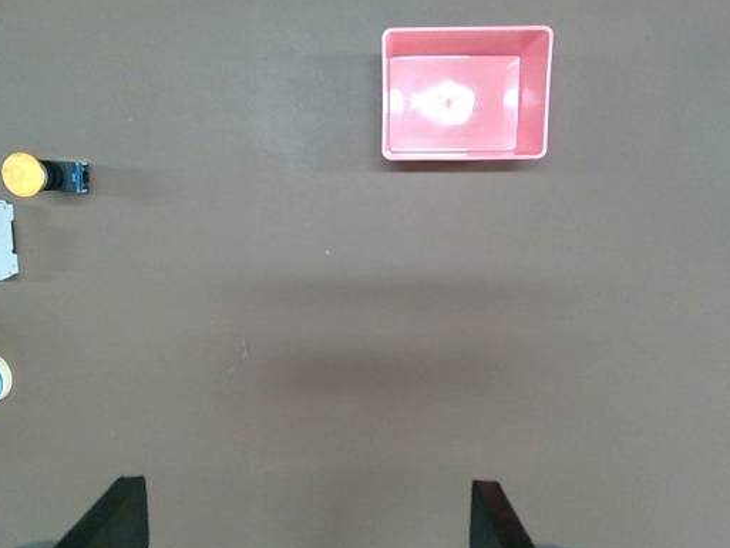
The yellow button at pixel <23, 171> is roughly 4.0 centimeters across.
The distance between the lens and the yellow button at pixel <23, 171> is 48.2 centimeters.
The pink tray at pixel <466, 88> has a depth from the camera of 53.2 centimeters.
